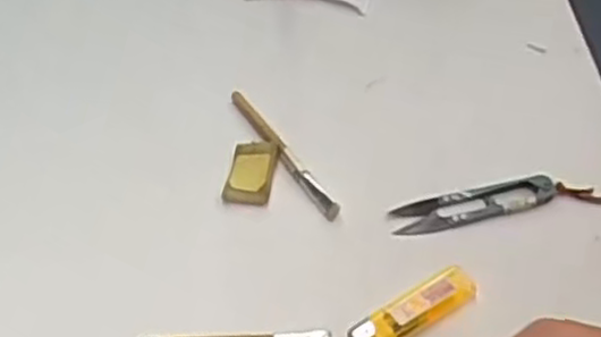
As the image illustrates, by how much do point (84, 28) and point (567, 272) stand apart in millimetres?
428

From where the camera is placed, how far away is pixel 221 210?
1.759 feet

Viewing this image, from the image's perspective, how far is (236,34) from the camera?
64.2 centimetres

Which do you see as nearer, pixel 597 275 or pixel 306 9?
pixel 597 275

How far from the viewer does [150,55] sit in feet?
2.160

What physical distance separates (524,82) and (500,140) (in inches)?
1.74

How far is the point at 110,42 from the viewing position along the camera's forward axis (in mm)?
666

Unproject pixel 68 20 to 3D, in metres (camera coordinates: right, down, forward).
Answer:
(-0.198, -0.126, 0.682)

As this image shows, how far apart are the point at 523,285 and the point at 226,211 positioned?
192 mm

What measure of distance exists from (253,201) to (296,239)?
0.124ft

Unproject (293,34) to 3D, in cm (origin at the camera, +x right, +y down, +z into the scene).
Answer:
(-0.6, -10.4, 63.1)

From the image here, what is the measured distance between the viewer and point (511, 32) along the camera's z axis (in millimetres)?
606

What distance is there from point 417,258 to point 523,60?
183 mm

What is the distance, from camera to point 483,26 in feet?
1.997

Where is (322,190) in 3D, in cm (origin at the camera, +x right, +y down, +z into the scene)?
(1.4, 1.4, 52.6)

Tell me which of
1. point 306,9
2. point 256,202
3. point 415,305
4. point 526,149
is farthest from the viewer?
point 306,9

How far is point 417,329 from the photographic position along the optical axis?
0.462 meters

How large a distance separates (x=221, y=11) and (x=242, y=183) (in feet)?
0.626

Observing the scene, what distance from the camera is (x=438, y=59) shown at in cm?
59.6

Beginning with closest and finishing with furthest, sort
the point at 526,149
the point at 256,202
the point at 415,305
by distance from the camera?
the point at 415,305 → the point at 256,202 → the point at 526,149

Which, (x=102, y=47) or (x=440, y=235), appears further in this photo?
(x=102, y=47)

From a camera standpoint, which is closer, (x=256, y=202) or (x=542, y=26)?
(x=256, y=202)

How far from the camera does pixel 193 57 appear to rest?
648mm
